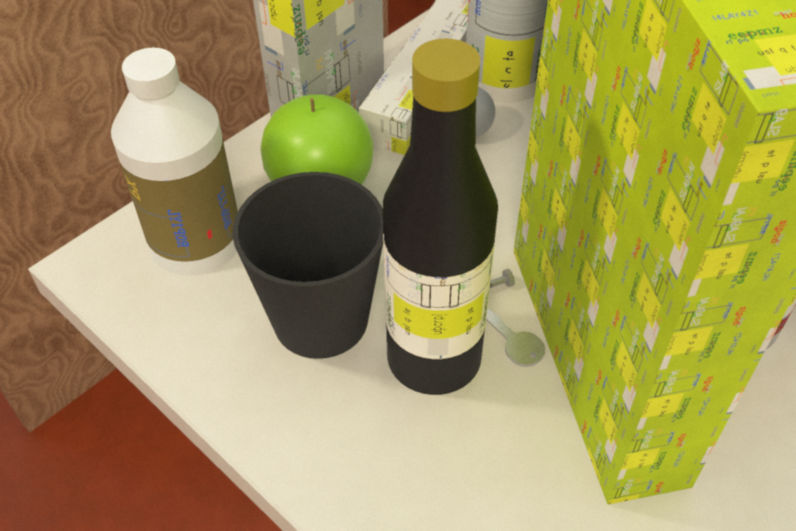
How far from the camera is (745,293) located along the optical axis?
377mm

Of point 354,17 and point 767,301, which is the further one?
point 354,17

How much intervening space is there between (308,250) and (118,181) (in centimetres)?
64.1

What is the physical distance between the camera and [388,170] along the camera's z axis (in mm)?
689

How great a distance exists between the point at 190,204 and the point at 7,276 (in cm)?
63.4

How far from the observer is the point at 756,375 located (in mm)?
572

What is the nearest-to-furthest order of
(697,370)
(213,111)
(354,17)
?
(697,370) → (213,111) → (354,17)

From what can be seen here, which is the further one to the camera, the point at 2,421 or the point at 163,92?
the point at 2,421

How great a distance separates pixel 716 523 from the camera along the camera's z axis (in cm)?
51.2

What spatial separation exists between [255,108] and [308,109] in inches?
26.67

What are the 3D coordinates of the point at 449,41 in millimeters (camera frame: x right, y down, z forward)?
(23, -100, 414)

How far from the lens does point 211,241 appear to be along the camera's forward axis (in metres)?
0.61

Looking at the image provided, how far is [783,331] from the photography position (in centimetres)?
59.3

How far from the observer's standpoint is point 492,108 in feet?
2.26

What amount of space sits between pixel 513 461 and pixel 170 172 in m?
0.27

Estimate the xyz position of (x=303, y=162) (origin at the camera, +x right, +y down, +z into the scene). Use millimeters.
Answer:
(-63, -69, 614)

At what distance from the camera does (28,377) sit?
123.2cm
